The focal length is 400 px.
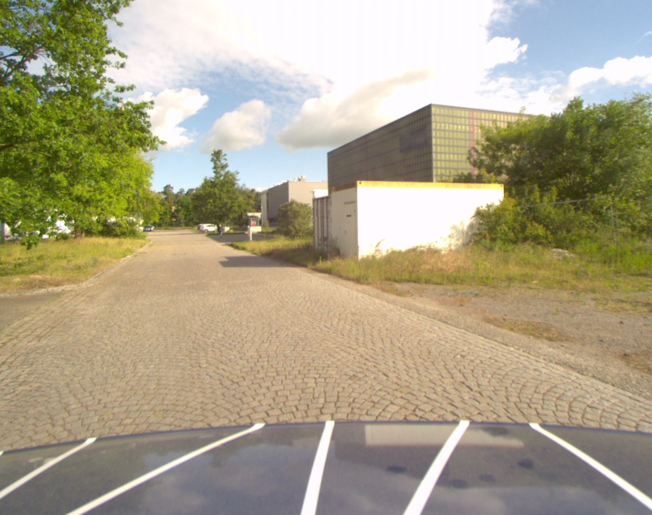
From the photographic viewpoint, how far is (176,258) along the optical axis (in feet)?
65.6

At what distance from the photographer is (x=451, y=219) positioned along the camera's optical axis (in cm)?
1410

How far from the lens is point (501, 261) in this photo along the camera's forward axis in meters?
11.9

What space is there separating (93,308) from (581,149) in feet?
59.2

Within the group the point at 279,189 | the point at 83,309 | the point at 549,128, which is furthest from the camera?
the point at 279,189

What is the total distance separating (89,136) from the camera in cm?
1103

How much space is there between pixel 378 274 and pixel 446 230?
481 cm

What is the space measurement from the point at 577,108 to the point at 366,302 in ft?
49.0

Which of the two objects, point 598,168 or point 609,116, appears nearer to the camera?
point 598,168

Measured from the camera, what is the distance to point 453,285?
938cm

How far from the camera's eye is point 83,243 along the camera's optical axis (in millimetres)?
19751

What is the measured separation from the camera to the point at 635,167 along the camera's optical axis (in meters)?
15.0

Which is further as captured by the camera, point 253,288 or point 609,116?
point 609,116

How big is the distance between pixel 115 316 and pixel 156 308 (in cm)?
82

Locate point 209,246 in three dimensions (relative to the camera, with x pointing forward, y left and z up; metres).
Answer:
(29.67, 8.63, 0.87)

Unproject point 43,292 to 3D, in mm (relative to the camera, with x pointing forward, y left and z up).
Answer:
(10039, 6966, -845)

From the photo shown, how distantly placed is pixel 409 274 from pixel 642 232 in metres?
11.9

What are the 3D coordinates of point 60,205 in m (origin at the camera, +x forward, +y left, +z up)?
(10.21, 6.80, 1.35)

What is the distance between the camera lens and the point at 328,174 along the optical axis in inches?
2021

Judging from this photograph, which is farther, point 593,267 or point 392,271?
point 593,267

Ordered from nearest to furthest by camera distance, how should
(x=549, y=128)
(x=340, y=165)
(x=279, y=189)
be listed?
1. (x=549, y=128)
2. (x=340, y=165)
3. (x=279, y=189)

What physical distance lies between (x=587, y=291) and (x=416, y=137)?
2613cm

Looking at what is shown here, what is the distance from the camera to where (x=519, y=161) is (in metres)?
18.9
